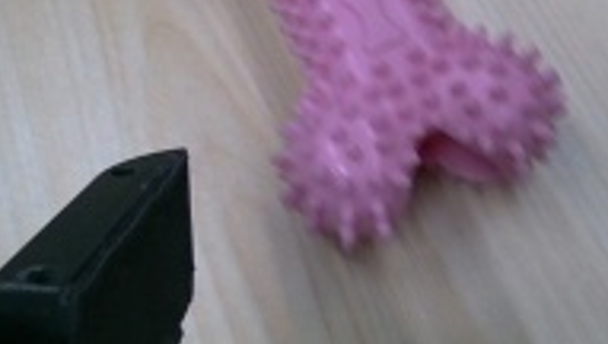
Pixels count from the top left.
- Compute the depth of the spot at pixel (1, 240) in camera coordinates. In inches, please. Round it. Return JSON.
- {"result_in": 6}
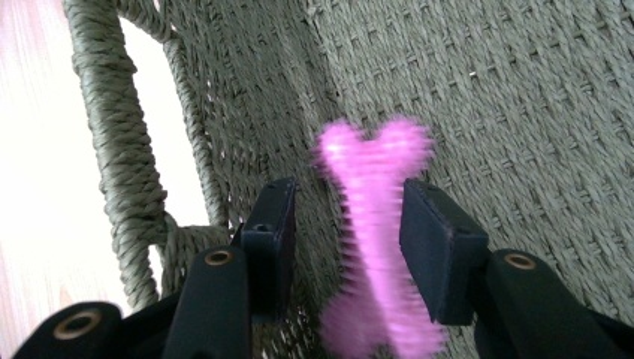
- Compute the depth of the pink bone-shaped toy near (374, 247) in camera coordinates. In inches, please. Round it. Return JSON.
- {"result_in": 6}
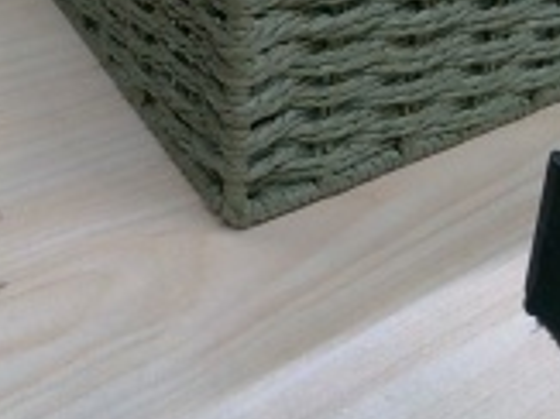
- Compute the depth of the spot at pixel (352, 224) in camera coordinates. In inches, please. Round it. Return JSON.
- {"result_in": 9}
